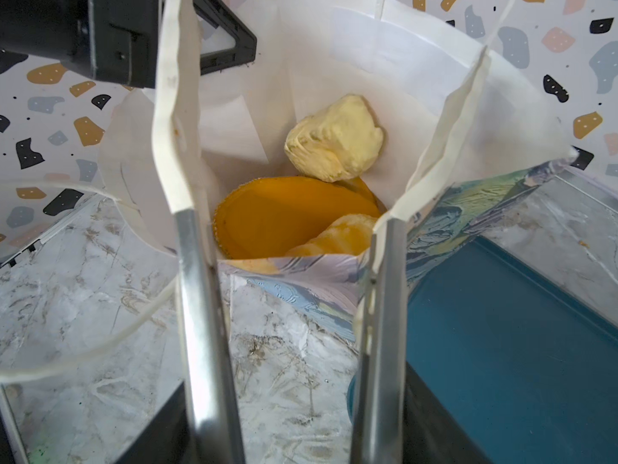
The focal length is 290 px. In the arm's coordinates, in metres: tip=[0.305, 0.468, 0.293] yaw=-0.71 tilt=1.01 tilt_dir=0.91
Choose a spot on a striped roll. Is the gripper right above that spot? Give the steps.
Striped roll: at (341, 236)
Spot straight below the gripper: (319, 382)
Offset right in the picture ≈ 0.025 m
Offset up in the picture ≈ 0.086 m
Picture right, in the arm's axes = (cos(yaw), sin(yaw)) = (cos(-0.71), sin(-0.71)) = (0.758, -0.652)
Picture up, in the arm's axes = (-sin(yaw), cos(yaw)) = (0.652, 0.758)
Move = offset right × picture right + offset up × picture up = 0.025 × (0.758, -0.652) + 0.086 × (0.652, 0.758) = (0.075, 0.049) m
Goal = tip + move = (0.305, 0.468) + (0.075, 0.049) = (0.380, 0.517) m
Distance to move = √(0.075² + 0.049²) = 0.090 m
Lined up (within 0.02 m)? 0.090 ≥ 0.02, so no
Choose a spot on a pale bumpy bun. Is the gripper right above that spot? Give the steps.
Pale bumpy bun: at (335, 138)
Spot straight below the gripper: (319, 382)
Offset right in the picture ≈ 0.024 m
Offset up in the picture ≈ 0.149 m
Picture right, in the arm's axes = (cos(yaw), sin(yaw)) = (cos(-0.71), sin(-0.71)) = (0.758, -0.652)
Picture up, in the arm's axes = (-sin(yaw), cos(yaw)) = (0.652, 0.758)
Move = offset right × picture right + offset up × picture up = 0.024 × (0.758, -0.652) + 0.149 × (0.652, 0.758) = (0.115, 0.097) m
Goal = tip + move = (0.305, 0.468) + (0.115, 0.097) = (0.420, 0.565) m
Distance to move = √(0.115² + 0.097²) = 0.150 m
Lined up (within 0.02 m)? 0.150 ≥ 0.02, so no
